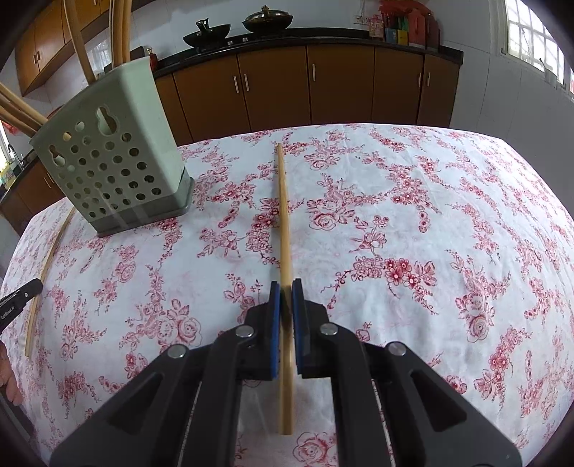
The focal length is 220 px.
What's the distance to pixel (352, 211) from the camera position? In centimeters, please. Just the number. 16.9
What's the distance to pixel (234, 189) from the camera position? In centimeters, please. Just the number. 20.0
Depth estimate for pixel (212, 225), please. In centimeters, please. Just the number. 17.4
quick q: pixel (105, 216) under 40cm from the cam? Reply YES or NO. YES
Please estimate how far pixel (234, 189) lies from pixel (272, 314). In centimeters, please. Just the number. 13.9
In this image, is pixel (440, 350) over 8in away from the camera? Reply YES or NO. NO
